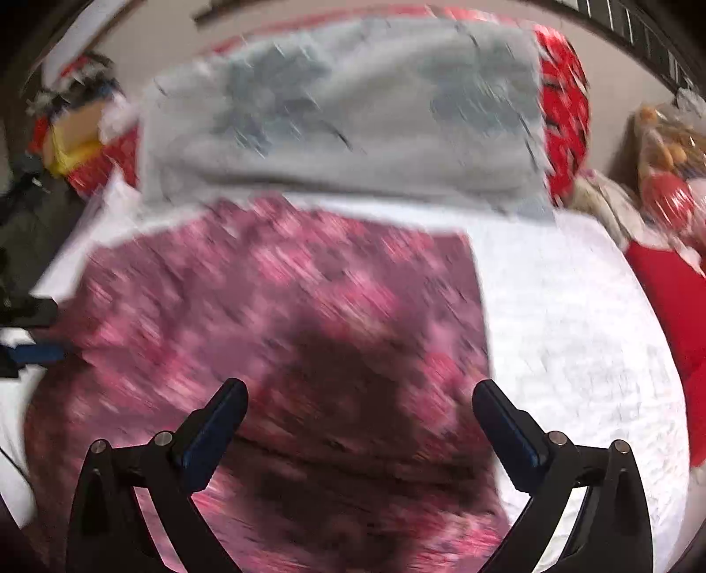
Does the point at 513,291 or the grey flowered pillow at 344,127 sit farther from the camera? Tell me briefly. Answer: The grey flowered pillow at 344,127 sits farther back.
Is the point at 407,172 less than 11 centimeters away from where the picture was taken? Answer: no
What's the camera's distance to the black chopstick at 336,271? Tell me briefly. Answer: I can't answer that: there isn't a black chopstick in the photo.
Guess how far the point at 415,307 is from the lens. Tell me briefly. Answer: I'd say 18.1 centimeters.
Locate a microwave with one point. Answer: I'd need a view that shows the microwave, and this one doesn't.
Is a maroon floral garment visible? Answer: yes
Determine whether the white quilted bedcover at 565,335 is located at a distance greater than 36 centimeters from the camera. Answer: no
